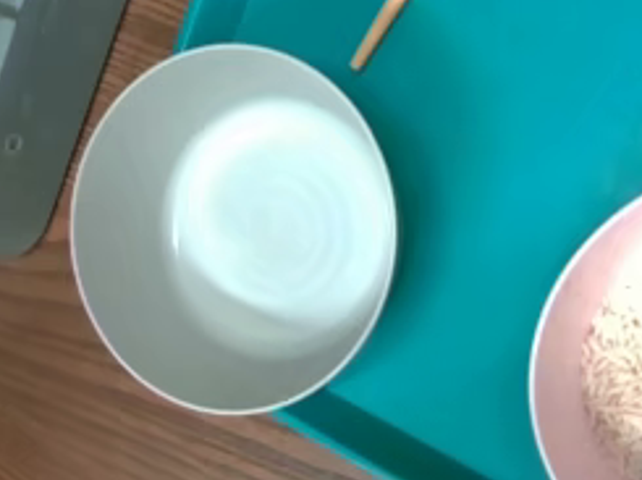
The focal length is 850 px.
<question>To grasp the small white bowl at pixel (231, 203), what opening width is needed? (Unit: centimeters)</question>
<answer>Around 11.2cm</answer>
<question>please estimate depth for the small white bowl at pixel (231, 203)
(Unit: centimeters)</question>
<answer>Around 32.2cm</answer>
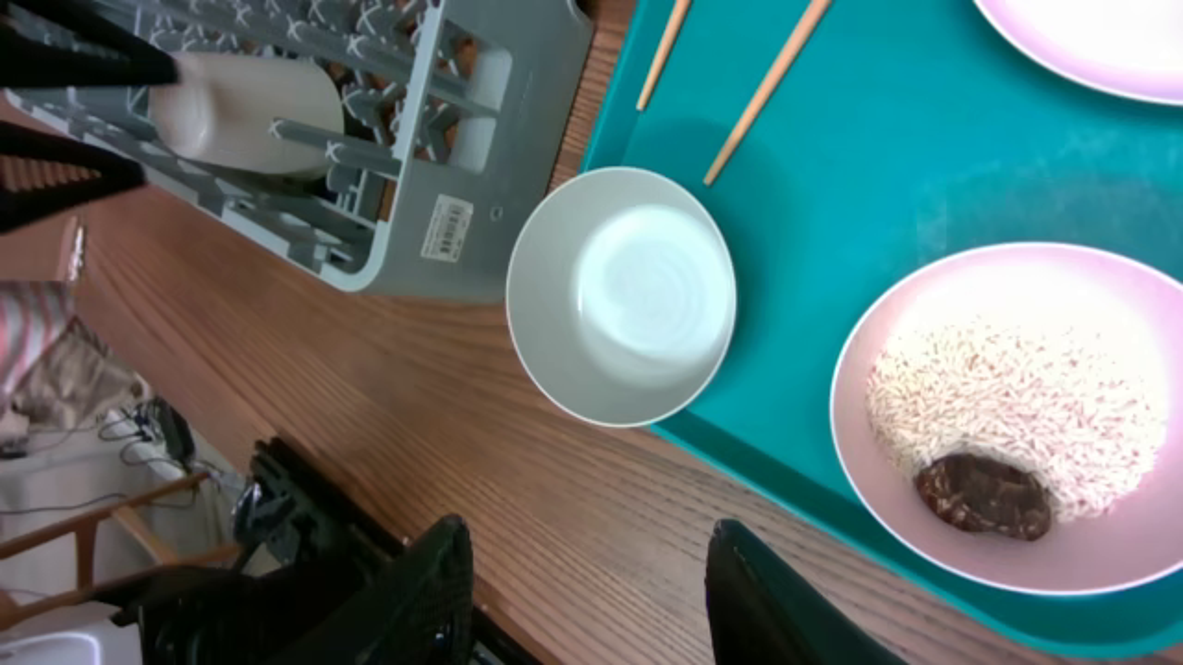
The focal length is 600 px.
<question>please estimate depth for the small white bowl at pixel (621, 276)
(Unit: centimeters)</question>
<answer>Around 32.2cm</answer>
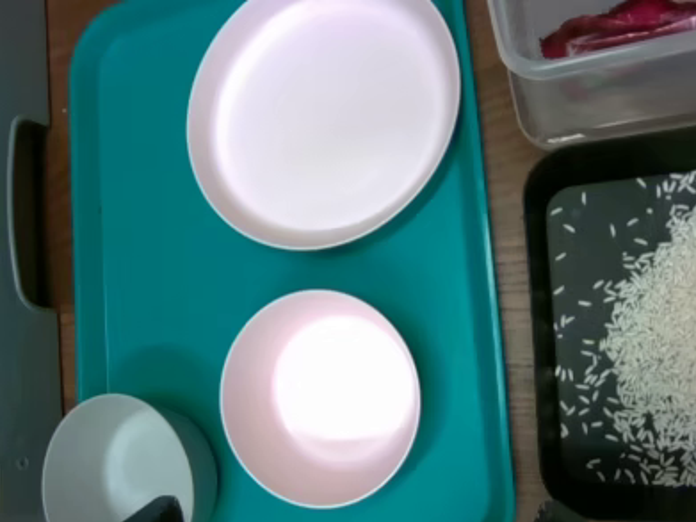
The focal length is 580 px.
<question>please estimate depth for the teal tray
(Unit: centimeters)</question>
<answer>Around 41.5cm</answer>
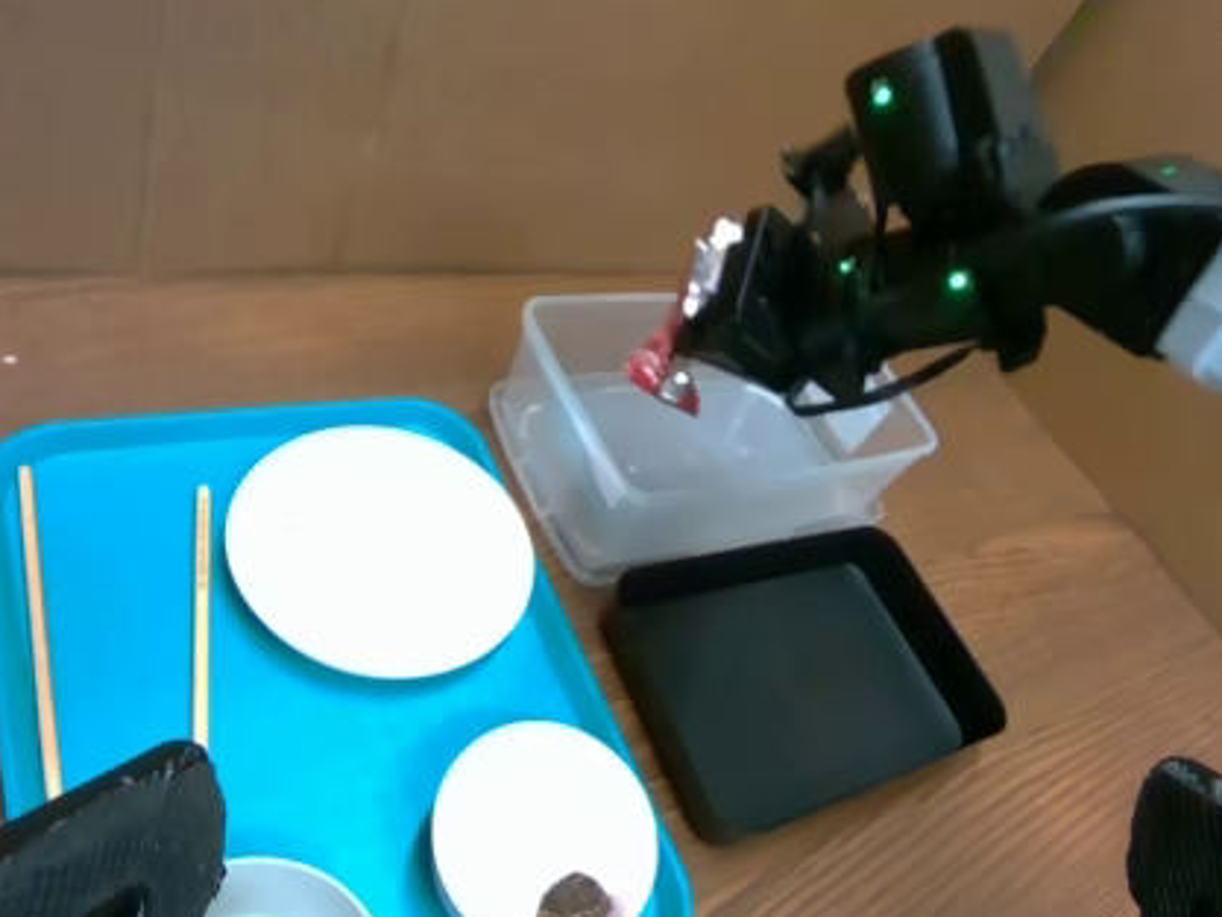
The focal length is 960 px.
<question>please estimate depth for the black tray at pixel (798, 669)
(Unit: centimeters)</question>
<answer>Around 68.8cm</answer>
